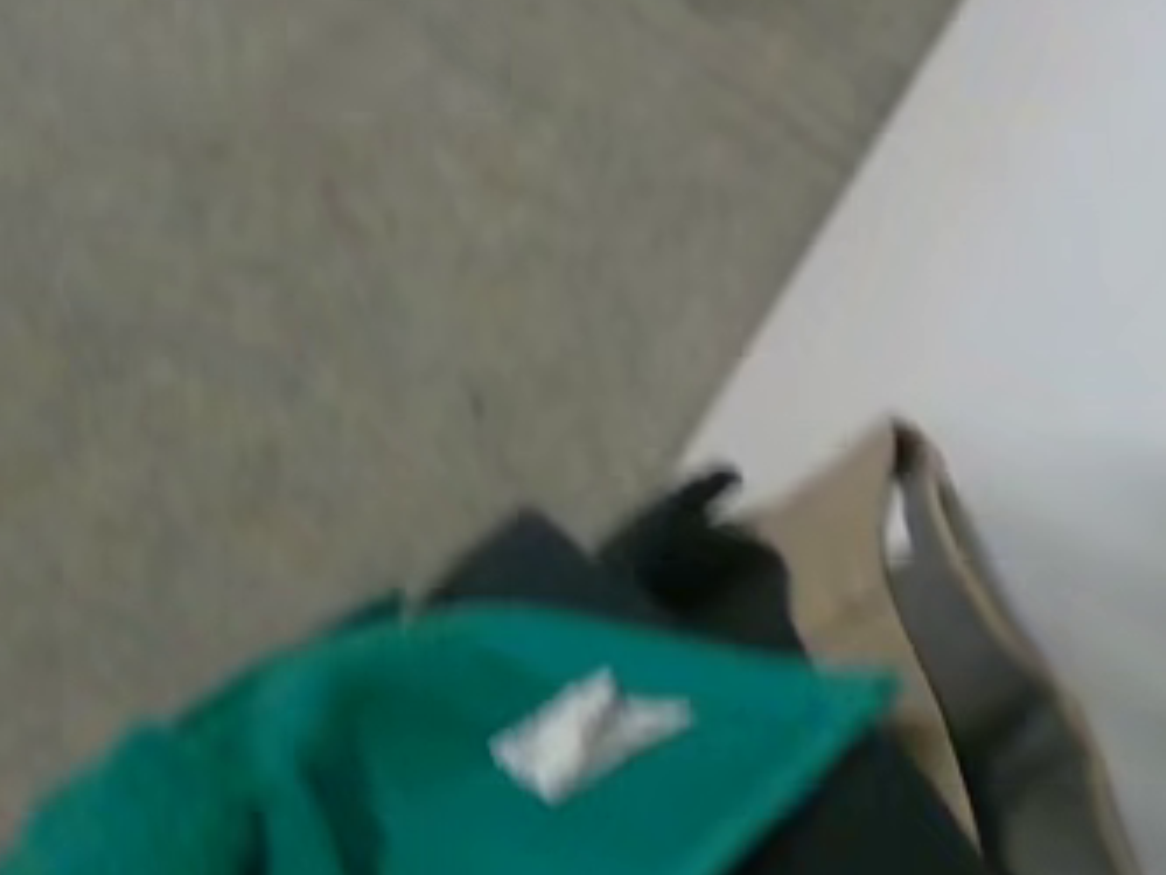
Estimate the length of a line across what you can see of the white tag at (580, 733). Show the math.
Physical size ≈ 3.6 cm
Endpoints: (511, 775), (644, 697)
Size in pixels = sqrt((644 - 511)^2 + (775 - 697)^2) = 154 px
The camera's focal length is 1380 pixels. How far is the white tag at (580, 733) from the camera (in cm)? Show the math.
Depth = focal length * physical size / size in pixels = 1380 * 3.6 / 154 = 32.3 cm
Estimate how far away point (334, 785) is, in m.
0.303
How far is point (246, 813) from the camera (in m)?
0.279
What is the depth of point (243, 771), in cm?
29.2
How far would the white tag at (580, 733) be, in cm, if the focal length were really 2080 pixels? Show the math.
Depth = focal length * physical size / size in pixels = 2080 * 3.6 / 154 = 48.6 cm
